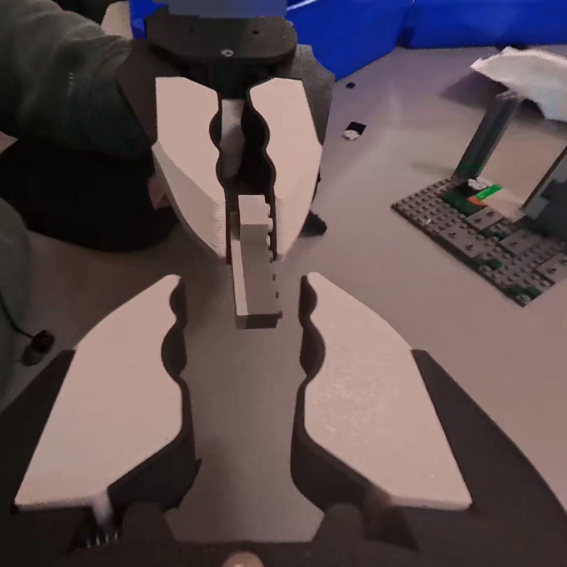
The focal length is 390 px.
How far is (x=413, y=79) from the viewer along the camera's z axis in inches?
20.47

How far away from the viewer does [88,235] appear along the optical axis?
0.281 m

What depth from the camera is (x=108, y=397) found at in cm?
7.5

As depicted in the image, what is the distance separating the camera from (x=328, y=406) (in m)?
0.079

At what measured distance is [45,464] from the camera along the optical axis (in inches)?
2.41

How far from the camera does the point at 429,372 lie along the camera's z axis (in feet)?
0.296

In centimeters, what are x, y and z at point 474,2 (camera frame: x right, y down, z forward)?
(23.5, -35.2, 54.4)

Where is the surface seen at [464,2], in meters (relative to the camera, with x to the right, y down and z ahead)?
(0.221, -0.351, 0.541)

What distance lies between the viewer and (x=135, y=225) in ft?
0.941

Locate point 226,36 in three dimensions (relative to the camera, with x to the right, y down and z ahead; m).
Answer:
(-0.029, -0.115, 0.188)

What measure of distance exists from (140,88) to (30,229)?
196 millimetres

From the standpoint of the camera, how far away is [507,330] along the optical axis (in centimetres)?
27.9

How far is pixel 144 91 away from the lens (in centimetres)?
16.4
